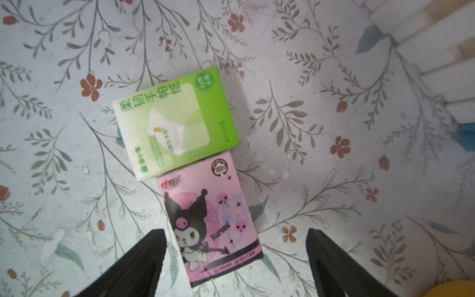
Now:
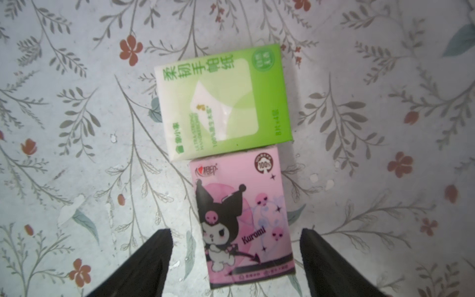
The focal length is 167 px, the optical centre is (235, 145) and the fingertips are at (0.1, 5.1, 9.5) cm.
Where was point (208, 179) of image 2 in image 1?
[173, 190]
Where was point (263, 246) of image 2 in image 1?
[230, 238]
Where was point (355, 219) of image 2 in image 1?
[312, 200]
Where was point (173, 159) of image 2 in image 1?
[140, 179]
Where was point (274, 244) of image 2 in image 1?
[240, 235]
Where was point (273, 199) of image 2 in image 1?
[232, 197]
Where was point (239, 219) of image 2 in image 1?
[205, 220]
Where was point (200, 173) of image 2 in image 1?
[166, 186]
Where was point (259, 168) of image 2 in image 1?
[216, 172]
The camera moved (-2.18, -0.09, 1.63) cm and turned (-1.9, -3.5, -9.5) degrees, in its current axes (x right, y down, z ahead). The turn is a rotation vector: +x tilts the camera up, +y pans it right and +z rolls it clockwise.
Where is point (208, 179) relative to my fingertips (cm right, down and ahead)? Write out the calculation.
In image 1: (173, 190)
Lens distortion: small
With the camera's turn undone = (173, 190) rotated by (1.9, 3.5, 9.5) degrees = (179, 174)
Disparity in x = 179 - 208 = -29 px
Pixels from centre = 179 - 235 = -56 px
Depth = (focal length * move right - pixels from centre * move ahead) / disparity = (167 * (-2.18) - (-56) * 1.63) / (-29) = (-364.06 - (-91.28)) / (-29) = -272.78 / (-29) = 9.4 cm
Right of the camera: about -1.5 cm
Down from the camera: about 1.7 cm
From the fingertips = (right, down, depth) - fingertips = (-1.5, 1.7, 9.4) - (0.1, 5.1, 9.5) = (-1.6, -3.4, -0.1) cm
Between the fingers? no
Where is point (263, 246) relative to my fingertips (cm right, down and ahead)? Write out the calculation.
In image 1: (230, 238)
Lens distortion: small
With the camera's turn undone = (230, 238) rotated by (1.9, 3.5, 9.5) degrees = (226, 229)
Disparity in x = 226 - 263 = -37 px
Pixels from centre = 226 - 235 = -9 px
Depth = (focal length * move right - pixels from centre * move ahead) / disparity = (167 * (-2.18) - (-9) * 1.63) / (-37) = (-364.06 - (-14.67)) / (-37) = -349.39 / (-37) = 9.4 cm
Right of the camera: about 1.6 cm
Down from the camera: about 5.3 cm
From the fingertips = (right, down, depth) - fingertips = (1.6, 5.3, 9.4) - (0.1, 5.1, 9.5) = (1.5, 0.2, -0.1) cm
Between the fingers? yes
